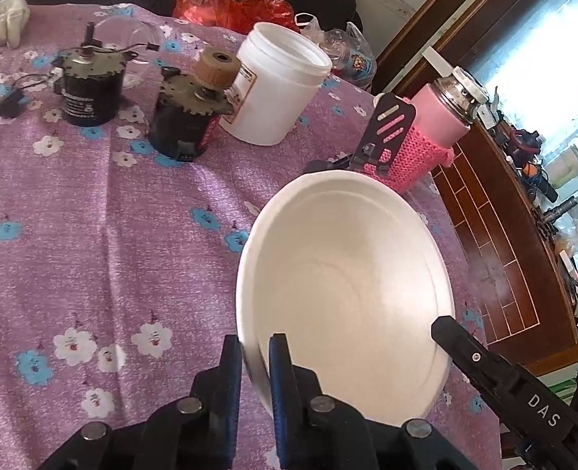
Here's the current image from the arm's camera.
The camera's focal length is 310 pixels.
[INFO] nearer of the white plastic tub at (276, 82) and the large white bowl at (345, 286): the large white bowl
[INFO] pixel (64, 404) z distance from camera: 12.3 centimetres
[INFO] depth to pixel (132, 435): 6.2 centimetres
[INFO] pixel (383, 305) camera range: 20.7 centimetres
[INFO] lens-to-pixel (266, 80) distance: 24.7 centimetres
